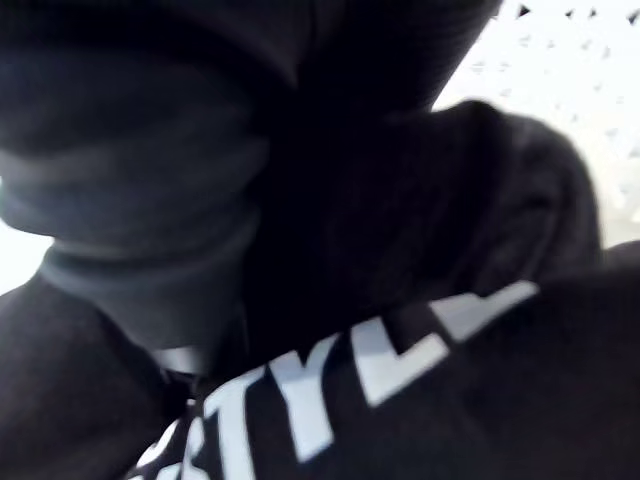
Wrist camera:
Query: Tell me how far into the scene point (433, 331) sits, measured from the camera.
(a) 5 centimeters
(b) 3 centimeters
Result: a
Query: Let me know the depth of point (529, 237).
(a) 3 centimeters
(b) 1 centimeter
(c) 6 centimeters
Result: c
Query: Give the depth of point (187, 257) relative to the camera.
(a) 4 centimeters
(b) 5 centimeters
Result: b
Query: From the camera, how far is point (78, 434)?
(a) 19 centimeters
(b) 30 centimeters
(c) 11 centimeters
(d) 7 centimeters
Result: d
Query: Tell me how far into the scene point (362, 452) sits, measured from the camera.
(a) 5 centimeters
(b) 12 centimeters
Result: a
Query: Guess how far point (39, 348) is from the lens.
(a) 4 centimeters
(b) 7 centimeters
(c) 20 centimeters
(d) 12 centimeters
Result: b
Query: Depth reading at point (54, 359)?
(a) 7 centimeters
(b) 3 centimeters
(c) 15 centimeters
Result: a
Query: Calculate the distance from point (54, 359) to point (529, 237).
(a) 11 centimeters
(b) 22 centimeters
(c) 45 centimeters
Result: a
